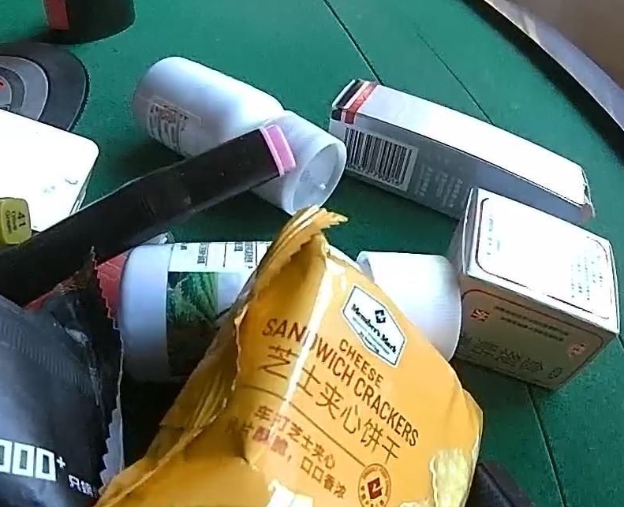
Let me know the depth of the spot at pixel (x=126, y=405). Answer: It's 11.3 cm away.
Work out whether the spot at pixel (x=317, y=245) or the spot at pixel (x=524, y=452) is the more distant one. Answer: The spot at pixel (x=524, y=452) sits farther back.
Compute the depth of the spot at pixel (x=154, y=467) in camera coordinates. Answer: I'd estimate 6.5 cm.
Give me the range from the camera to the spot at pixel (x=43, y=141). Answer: Approximately 14.3 cm.
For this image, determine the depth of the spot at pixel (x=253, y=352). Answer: The depth is 7.5 cm.
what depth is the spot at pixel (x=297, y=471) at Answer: Depth: 6.7 cm.
